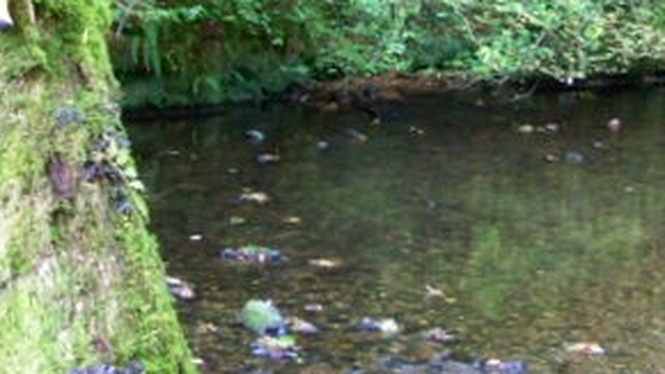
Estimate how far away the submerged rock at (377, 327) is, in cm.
688.7
